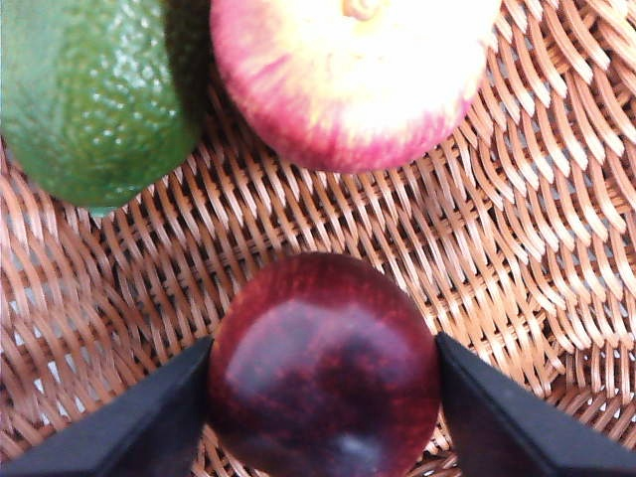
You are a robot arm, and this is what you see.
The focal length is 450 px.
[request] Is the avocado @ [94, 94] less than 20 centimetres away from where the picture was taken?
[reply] yes
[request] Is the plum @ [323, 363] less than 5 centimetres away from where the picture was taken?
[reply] no
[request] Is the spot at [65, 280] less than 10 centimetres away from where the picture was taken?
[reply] no
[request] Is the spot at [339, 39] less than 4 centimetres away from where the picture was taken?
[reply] no
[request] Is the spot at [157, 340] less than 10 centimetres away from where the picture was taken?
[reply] no
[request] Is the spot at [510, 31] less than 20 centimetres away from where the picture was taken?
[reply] yes
